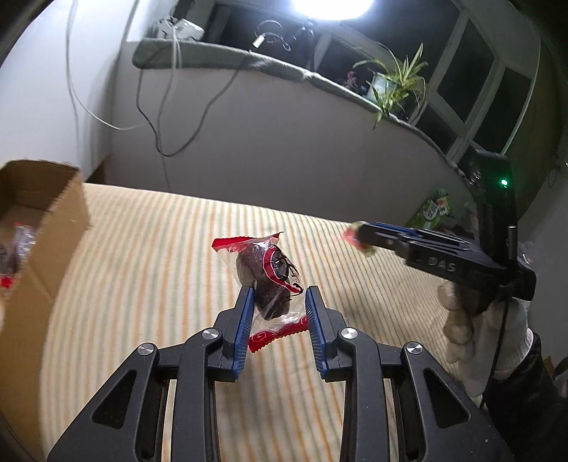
| camera-to-point at (x=218, y=95) distance (cm) | 42.1 |
| the point at (x=377, y=240) camera depth (cm) | 18.7 |
| the point at (x=331, y=90) depth (from camera) (cm) | 45.6 |
